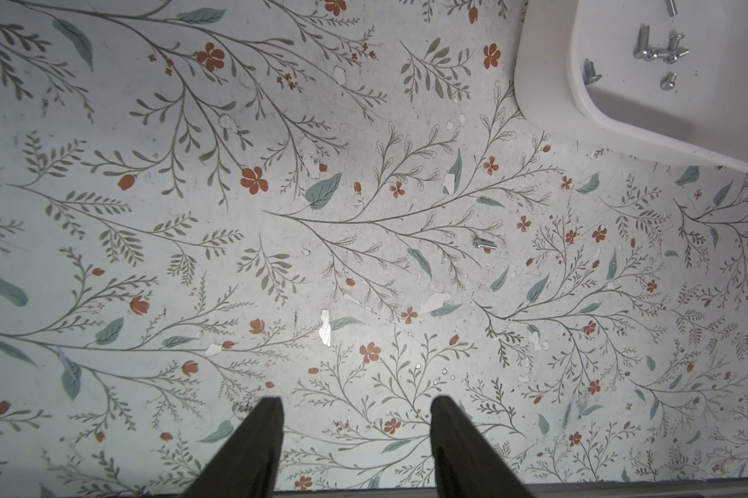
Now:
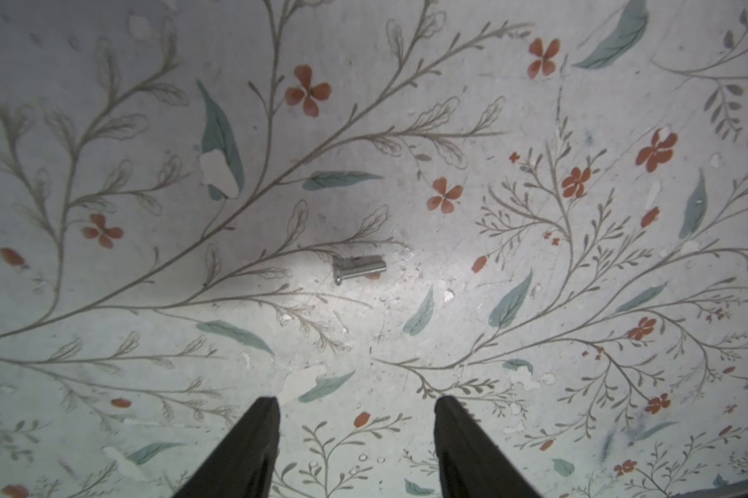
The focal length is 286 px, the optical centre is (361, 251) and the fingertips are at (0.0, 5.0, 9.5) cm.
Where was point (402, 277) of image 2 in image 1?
[498, 256]
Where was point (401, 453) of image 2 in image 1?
[464, 376]
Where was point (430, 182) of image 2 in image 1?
[520, 216]
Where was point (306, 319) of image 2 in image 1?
[453, 264]
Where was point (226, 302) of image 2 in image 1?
[425, 241]
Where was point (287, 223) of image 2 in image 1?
[464, 213]
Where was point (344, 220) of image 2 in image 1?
[485, 220]
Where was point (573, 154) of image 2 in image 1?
[571, 223]
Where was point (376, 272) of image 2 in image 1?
[490, 249]
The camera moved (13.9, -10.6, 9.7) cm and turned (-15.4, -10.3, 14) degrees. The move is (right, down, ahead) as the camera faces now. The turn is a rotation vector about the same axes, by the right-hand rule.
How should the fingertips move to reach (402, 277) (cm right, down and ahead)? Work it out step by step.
Same point in image 1: (498, 256)
Lens distortion: small
Without the rotation = (498, 256) rotated by (15.4, 10.3, -14) degrees = (564, 127)
Disparity in x = 564 - 402 = 162 px
Pixels from centre = 564 - 361 = 203 px
Depth = (focal length * move right - pixels from centre * move ahead) / disparity = (286 * 13.9 - 203 * 9.7) / 162 = (3975.4 - 1969.1) / 162 = 2006.3 / 162 = 12.4 cm
Right of the camera = (x - centre x) * depth / focal length = (402 - 361) * 12.4 / 286 = 1.8 cm
Down from the camera = (y - centre y) * depth / focal length = (277 - 251) * 12.4 / 286 = 1.1 cm
From the fingertips = (right, down, depth) - fingertips = (1.8, 1.1, 12.4) - (0.0, 5.0, 9.5) = (1.8, -3.9, 2.9) cm
Is that point where the fingertips would close? no
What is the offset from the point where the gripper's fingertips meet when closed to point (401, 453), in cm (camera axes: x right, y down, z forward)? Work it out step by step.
Same point in image 1: (464, 376)
Lens distortion: small
Without the rotation = (464, 376) rotated by (15.4, 10.3, -14) degrees = (537, 265)
Disparity in y = 265 - 453 = -188 px
Pixels from centre = 265 - 251 = 14 px
Depth = (focal length * move down - pixels from centre * move ahead) / disparity = (286 * (-10.6) - 14 * 9.7) / (-188) = (-3031.6 - 135.8) / (-188) = -3167.4 / (-188) = 16.8 cm
Right of the camera: about 2.4 cm
Down from the camera: about 11.2 cm
From the fingertips = (right, down, depth) - fingertips = (2.4, 11.2, 16.8) - (0.0, 5.0, 9.5) = (2.4, 6.2, 7.3) cm
Is that point where the fingertips would close? no
